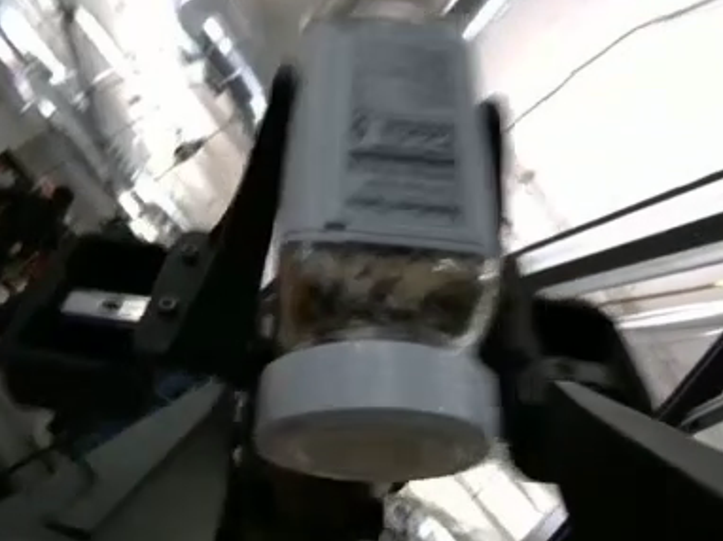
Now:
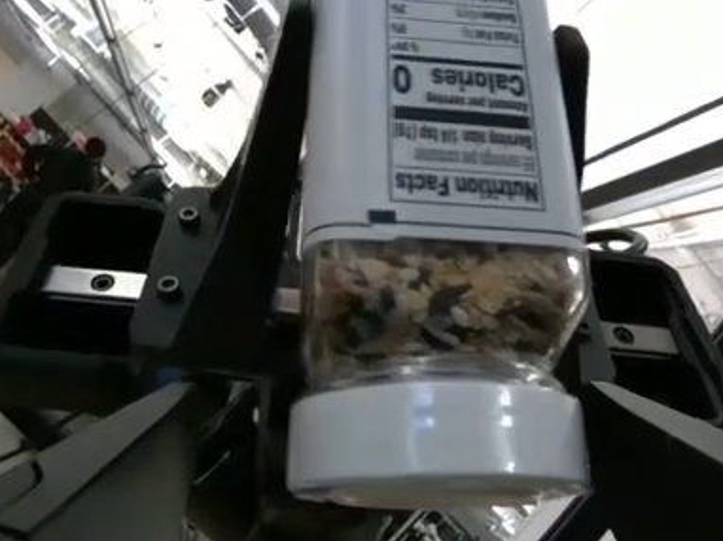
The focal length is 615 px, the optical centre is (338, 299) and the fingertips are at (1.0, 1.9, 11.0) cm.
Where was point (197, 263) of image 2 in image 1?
[192, 285]
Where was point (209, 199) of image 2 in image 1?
[207, 238]
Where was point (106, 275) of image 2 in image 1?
[115, 299]
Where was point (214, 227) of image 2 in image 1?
[209, 258]
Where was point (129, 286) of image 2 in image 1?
[132, 311]
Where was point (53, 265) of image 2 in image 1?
[70, 289]
